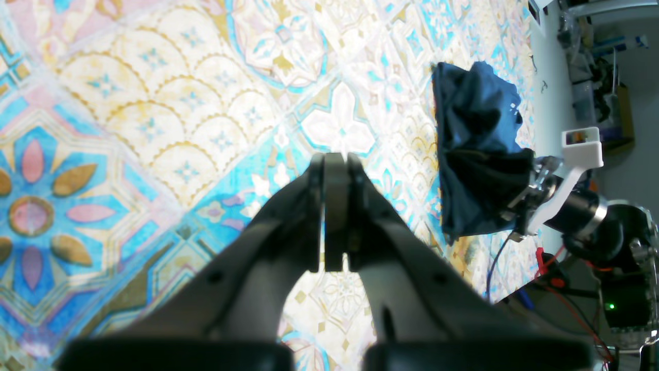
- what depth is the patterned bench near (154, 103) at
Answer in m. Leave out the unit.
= 0.152
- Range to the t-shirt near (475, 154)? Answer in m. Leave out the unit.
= 0.358
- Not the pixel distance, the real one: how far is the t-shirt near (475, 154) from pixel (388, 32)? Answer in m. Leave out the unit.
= 0.185
